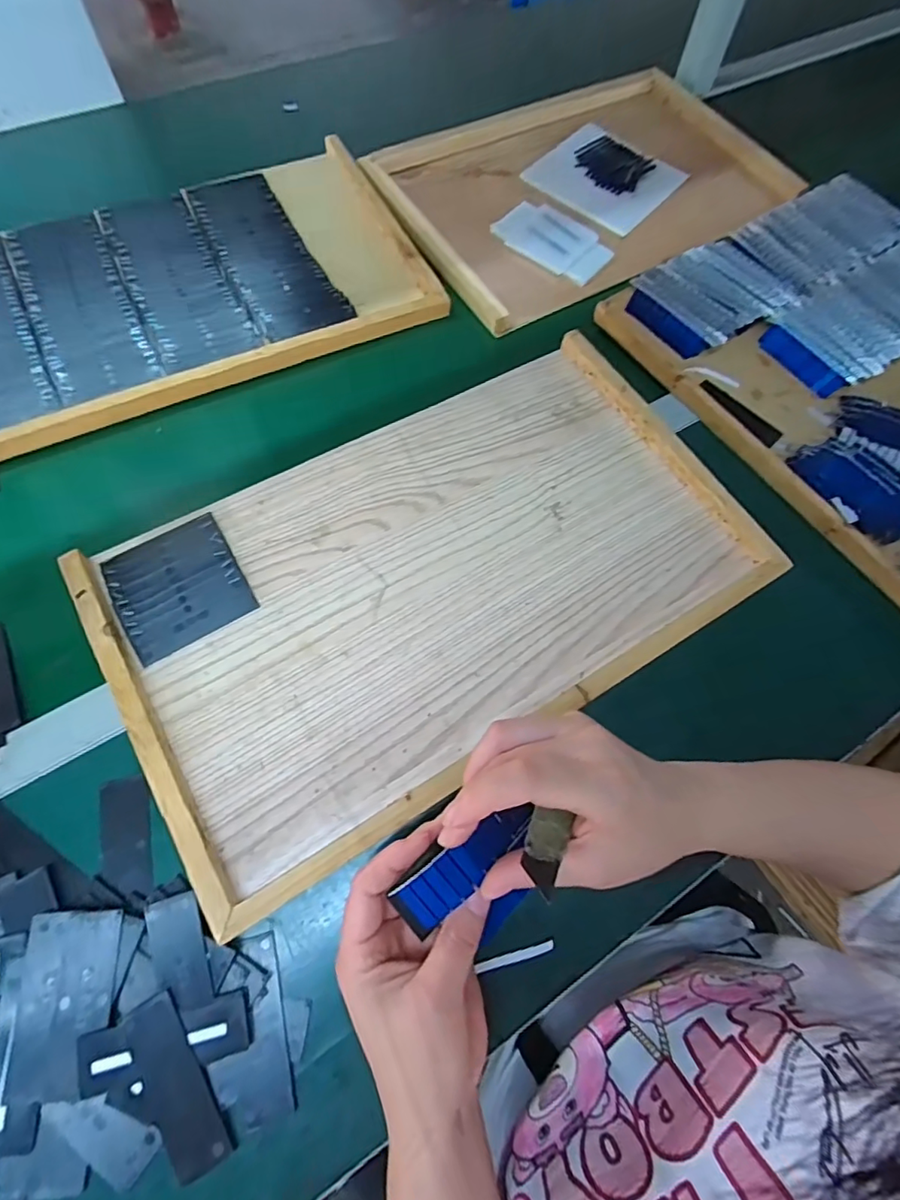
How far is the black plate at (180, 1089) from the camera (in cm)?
30.4
